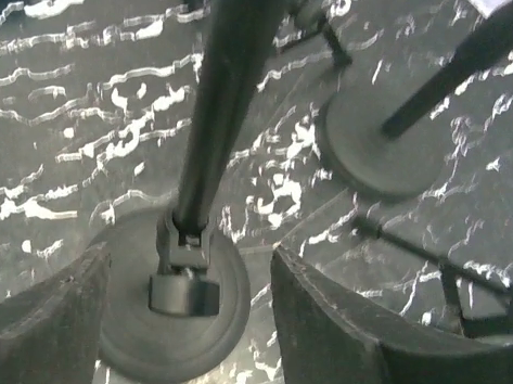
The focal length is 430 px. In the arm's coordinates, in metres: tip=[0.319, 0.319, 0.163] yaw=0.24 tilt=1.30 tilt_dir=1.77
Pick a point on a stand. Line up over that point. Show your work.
Stand: at (226, 76)
Where the gripper would land: (189, 256)
Offset right in the picture ≈ -0.005 m, ignoring height (the point only appears right of the landing spot because of the viewpoint)
Offset up in the picture ≈ 0.008 m
Picture right, in the arm's axes = (cos(yaw), sin(yaw)) = (cos(0.24), sin(0.24)) = (0.971, 0.238)
Picture up, in the arm's axes = (-sin(yaw), cos(yaw)) = (-0.238, 0.971)
Move = offset right × picture right + offset up × picture up = -0.005 × (0.971, 0.238) + 0.008 × (-0.238, 0.971) = (-0.007, 0.007) m
Target = tip + move = (0.319, 0.319) + (-0.007, 0.007) = (0.312, 0.326) m
Distance to move = √((-0.007)² + 0.007²) = 0.010 m
Lined up before the move (within 0.02 m)? 0.010 < 0.02, so yes
